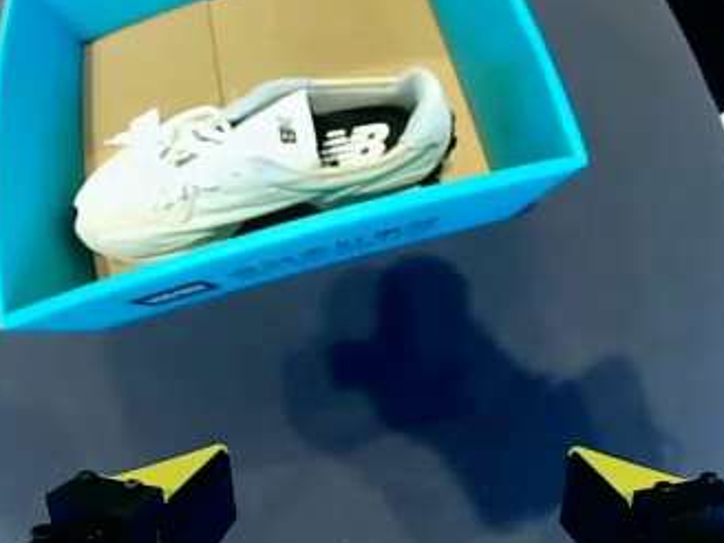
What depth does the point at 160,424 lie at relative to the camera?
35.4 cm

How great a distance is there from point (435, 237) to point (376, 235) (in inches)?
3.80

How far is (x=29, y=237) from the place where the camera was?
26.9 centimetres

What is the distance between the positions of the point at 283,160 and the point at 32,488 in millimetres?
408

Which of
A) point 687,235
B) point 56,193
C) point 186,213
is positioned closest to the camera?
point 186,213

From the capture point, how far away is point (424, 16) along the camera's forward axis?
0.39 metres

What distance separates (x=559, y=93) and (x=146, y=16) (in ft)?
1.29

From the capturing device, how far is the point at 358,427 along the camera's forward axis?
1.177 feet

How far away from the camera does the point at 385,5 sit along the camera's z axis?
394mm

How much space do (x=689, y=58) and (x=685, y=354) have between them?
1.149 ft

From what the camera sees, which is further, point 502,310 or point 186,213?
point 502,310

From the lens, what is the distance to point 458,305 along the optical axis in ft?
1.22

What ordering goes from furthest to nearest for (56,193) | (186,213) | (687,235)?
(687,235), (56,193), (186,213)

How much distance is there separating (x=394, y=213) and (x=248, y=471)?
9.87 inches

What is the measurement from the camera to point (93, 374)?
14.04 inches

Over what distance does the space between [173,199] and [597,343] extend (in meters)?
0.36

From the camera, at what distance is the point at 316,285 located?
36.9cm

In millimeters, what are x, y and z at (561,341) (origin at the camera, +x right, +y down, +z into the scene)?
(171, 59, 370)

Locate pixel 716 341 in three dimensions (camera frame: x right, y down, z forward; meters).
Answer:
(0.364, 0.070, 0.374)

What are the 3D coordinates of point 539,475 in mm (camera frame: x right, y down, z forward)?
(153, 179, 357)

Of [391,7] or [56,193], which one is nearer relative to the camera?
[56,193]

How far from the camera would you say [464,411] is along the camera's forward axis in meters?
0.36

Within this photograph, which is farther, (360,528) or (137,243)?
(360,528)
